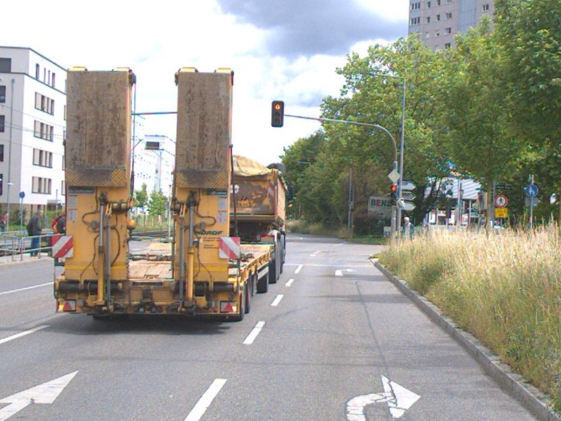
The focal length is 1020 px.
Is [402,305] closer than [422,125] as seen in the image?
Yes

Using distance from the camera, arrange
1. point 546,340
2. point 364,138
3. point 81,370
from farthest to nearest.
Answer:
point 364,138 → point 81,370 → point 546,340

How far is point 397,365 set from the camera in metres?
11.3

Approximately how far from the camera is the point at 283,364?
37.2 ft

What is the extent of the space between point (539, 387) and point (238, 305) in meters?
6.15

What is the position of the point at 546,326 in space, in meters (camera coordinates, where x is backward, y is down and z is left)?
(-9.56, 1.05, -2.53)

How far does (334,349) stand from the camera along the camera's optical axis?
12588 mm

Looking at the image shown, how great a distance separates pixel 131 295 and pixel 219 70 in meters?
3.18

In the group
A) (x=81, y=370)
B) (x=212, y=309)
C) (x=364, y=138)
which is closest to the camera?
(x=81, y=370)

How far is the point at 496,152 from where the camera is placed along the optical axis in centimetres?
2941

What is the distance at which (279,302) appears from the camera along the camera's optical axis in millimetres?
19569

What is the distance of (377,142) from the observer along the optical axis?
255ft

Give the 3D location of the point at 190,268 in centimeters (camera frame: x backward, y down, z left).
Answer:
(-1391, 75, 121)

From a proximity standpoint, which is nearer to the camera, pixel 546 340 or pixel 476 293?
pixel 546 340

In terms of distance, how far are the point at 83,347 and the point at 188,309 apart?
1.64m

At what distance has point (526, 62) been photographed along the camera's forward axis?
2048 centimetres

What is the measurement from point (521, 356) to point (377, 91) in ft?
224

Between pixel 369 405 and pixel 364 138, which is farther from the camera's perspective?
pixel 364 138

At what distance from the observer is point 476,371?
35.2ft

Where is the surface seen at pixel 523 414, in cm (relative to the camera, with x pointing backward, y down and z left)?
(-811, 158, -196)

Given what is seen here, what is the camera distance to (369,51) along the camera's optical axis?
78.4 m

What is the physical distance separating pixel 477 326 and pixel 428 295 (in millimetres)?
6734

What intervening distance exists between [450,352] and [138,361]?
146 inches
